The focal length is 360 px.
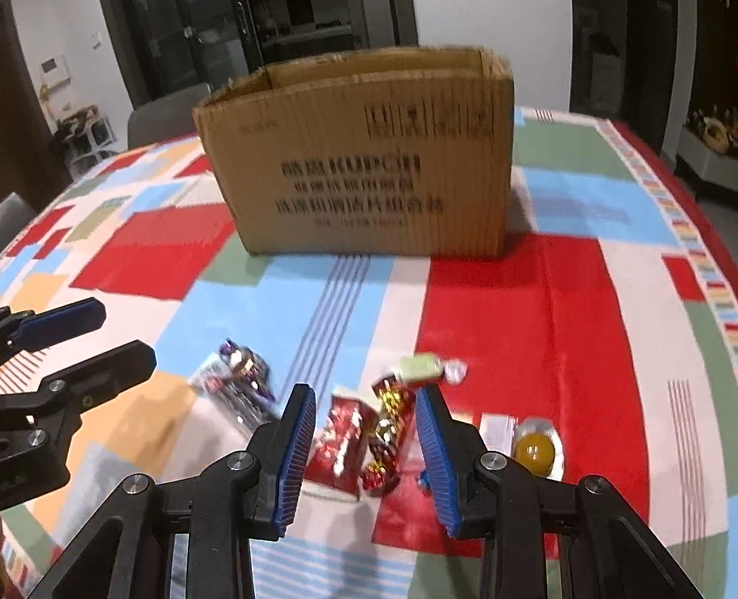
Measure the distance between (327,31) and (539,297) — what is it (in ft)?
11.349

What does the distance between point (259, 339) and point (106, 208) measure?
53.3cm

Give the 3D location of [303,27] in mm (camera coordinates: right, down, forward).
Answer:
(-681, -2857, 2917)

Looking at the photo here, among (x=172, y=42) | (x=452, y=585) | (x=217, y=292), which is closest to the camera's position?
(x=452, y=585)

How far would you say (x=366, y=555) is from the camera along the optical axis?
0.147m

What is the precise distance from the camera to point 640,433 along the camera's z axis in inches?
6.33

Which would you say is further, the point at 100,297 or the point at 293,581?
the point at 100,297

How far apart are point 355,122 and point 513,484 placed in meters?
0.215

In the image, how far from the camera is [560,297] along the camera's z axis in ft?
0.798

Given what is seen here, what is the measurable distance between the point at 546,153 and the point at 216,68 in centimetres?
169.9

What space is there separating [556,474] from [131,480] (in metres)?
0.187

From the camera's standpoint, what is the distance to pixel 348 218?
273 mm

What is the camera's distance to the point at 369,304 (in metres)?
0.266

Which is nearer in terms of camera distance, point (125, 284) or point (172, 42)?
point (125, 284)

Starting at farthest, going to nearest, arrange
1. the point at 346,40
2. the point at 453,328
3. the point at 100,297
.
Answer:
the point at 346,40 → the point at 100,297 → the point at 453,328

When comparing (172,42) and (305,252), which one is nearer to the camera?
(305,252)

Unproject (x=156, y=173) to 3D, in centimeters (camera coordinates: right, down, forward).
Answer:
(-41.7, -24.8, 58.5)

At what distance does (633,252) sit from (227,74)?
6.017ft

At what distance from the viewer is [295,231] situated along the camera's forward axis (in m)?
0.295

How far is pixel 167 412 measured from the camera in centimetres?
22.0

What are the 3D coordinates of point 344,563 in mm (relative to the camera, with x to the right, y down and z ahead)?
(-12, 134, 145)

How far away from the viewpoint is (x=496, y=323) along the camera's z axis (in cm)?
23.7

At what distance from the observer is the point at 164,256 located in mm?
359
